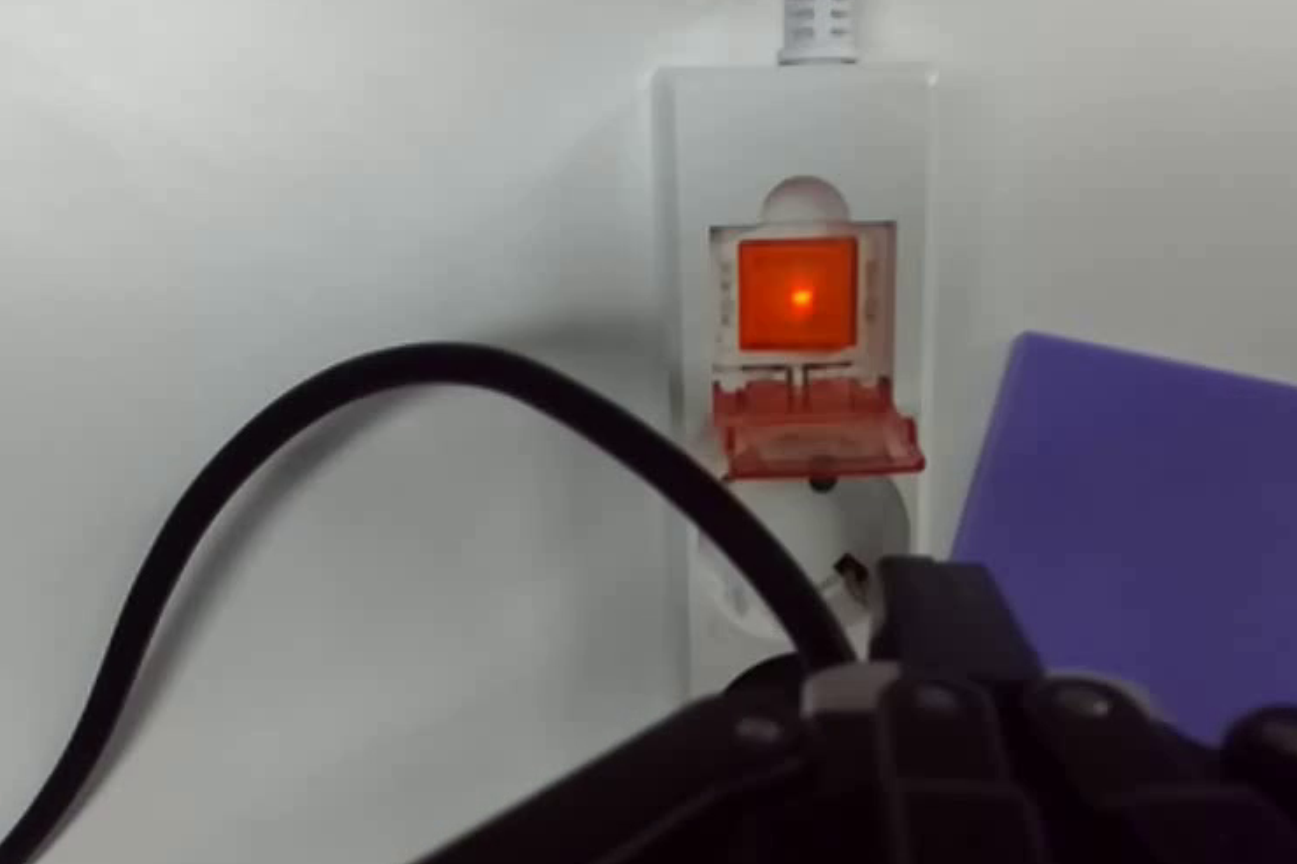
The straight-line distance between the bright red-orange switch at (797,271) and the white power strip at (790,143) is 2 cm.
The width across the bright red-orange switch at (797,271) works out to 2 cm.
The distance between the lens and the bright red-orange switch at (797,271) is 23 cm.
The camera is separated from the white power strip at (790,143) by 22 cm.
